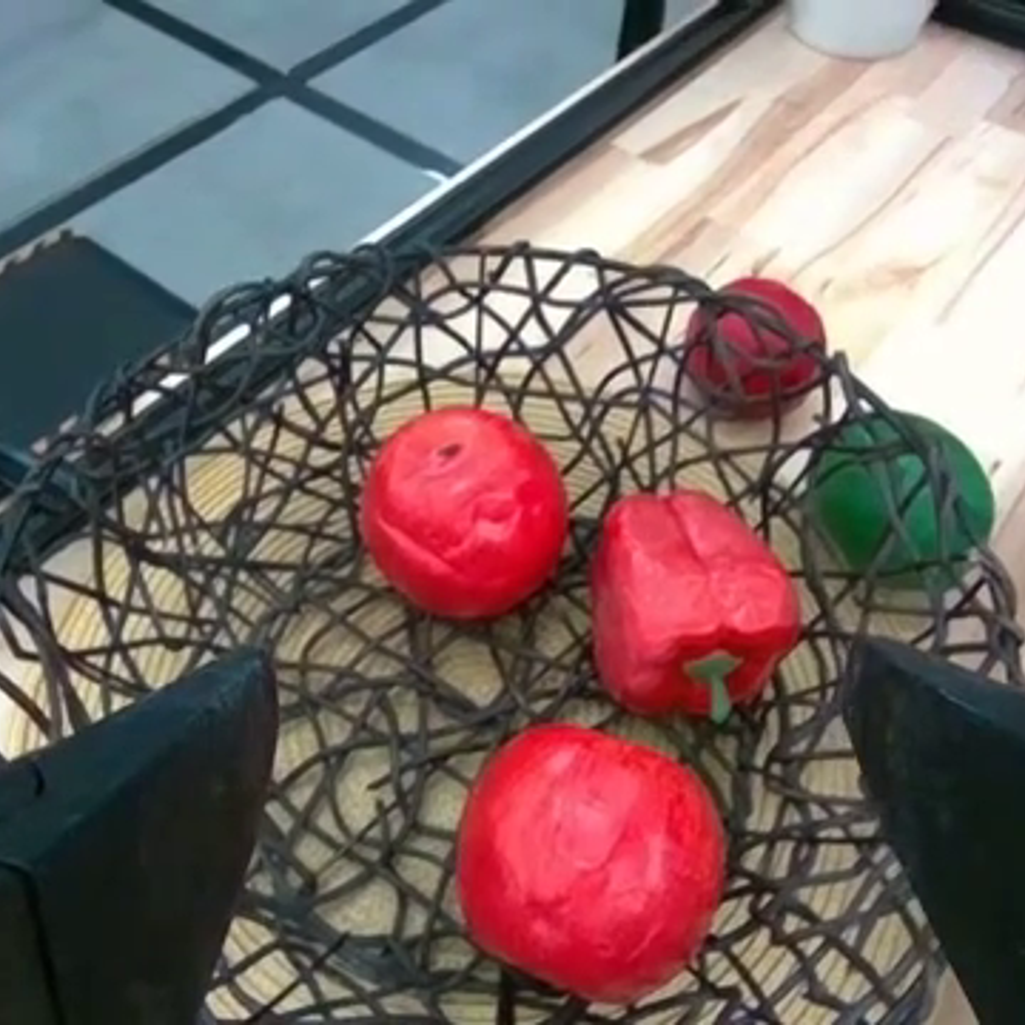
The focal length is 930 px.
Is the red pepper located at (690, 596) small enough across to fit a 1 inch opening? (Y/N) N
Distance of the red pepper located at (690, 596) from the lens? Maybe 0.312 meters.
